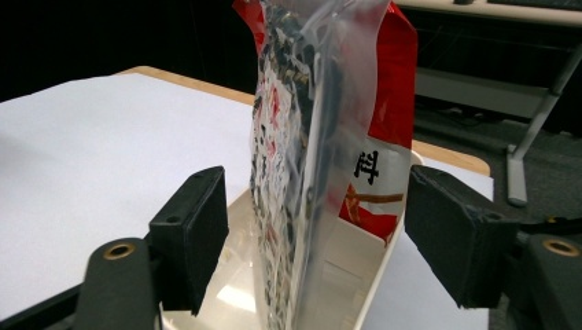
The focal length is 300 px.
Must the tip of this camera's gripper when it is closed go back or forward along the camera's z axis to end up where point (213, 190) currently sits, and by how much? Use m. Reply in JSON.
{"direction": "back", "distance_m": 0.029}

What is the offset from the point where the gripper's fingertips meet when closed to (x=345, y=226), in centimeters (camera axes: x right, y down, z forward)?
(3.6, 4.4, 13.5)

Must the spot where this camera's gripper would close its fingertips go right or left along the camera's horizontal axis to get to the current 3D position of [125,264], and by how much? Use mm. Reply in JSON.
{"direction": "left", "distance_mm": 41}

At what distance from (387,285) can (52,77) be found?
4.746ft

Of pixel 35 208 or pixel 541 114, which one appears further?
pixel 541 114

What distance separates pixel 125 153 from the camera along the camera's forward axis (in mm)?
421

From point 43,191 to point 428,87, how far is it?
173.0cm

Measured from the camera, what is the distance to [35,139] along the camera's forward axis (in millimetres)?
440

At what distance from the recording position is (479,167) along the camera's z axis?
45.6 centimetres

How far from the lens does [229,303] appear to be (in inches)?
9.71

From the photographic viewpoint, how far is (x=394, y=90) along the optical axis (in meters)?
0.183

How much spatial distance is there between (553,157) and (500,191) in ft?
1.813

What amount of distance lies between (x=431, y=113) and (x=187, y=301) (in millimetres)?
2231

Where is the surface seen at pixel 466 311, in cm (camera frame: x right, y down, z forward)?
(15.2, 12.7, 25.7)

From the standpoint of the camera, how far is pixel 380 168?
0.681 feet

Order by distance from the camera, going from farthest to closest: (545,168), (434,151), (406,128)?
(545,168), (434,151), (406,128)

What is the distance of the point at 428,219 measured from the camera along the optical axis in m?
0.085

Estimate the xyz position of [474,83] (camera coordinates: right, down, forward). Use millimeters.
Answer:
(948, -423, 1531)

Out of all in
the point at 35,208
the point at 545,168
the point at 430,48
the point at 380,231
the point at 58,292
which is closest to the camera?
the point at 380,231

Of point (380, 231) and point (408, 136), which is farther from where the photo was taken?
point (380, 231)

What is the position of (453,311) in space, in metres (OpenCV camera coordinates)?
(0.142, 0.127, 0.258)

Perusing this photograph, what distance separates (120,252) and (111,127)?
1.603ft

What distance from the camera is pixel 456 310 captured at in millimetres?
258

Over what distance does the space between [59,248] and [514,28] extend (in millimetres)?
1355

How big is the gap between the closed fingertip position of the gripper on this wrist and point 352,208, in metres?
0.132

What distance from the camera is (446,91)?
5.290 feet

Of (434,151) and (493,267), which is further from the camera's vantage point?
(434,151)
